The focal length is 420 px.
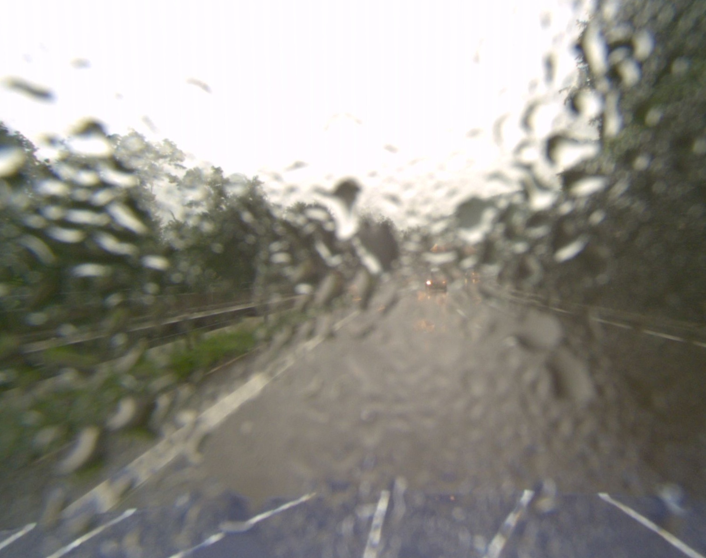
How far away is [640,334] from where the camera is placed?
1020 centimetres

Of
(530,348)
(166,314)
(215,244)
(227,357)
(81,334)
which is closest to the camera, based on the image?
(227,357)

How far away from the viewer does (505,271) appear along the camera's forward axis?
44857 millimetres

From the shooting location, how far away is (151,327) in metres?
16.5

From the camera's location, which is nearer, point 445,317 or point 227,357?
point 227,357

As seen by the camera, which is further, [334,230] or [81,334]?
[334,230]

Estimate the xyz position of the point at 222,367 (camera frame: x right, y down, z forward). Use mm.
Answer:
(-2147, 1474, 7312)

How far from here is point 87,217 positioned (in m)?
22.1

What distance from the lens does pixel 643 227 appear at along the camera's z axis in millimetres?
13937

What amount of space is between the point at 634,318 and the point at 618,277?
110 inches

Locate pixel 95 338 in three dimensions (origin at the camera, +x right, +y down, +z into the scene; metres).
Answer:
(-7.97, 1.85, 14.00)

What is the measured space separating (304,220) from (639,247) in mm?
58160

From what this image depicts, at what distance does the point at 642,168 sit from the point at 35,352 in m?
20.5

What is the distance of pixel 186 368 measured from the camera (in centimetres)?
627

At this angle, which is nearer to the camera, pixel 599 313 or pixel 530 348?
pixel 530 348

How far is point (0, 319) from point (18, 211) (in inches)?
606

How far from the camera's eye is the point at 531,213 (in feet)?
119

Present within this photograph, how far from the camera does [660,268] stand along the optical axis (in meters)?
12.5

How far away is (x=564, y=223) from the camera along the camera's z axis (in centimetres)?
2352

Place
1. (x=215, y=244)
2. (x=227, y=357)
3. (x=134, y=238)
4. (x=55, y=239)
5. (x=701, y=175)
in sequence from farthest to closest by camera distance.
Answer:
(x=215, y=244) → (x=134, y=238) → (x=55, y=239) → (x=701, y=175) → (x=227, y=357)

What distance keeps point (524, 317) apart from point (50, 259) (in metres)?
24.6

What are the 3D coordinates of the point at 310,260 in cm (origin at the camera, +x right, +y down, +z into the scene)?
(-520, -236, 5511)

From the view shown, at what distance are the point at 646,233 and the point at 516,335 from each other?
23.4ft
